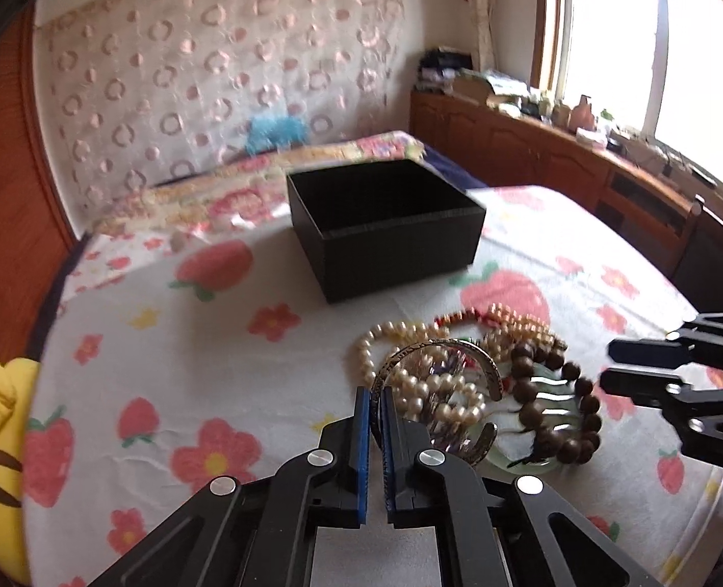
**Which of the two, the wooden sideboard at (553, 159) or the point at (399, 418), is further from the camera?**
the wooden sideboard at (553, 159)

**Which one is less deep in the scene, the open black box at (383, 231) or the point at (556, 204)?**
the open black box at (383, 231)

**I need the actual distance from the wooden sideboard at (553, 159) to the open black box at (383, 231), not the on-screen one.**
1416 mm

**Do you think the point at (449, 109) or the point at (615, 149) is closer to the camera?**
the point at (615, 149)

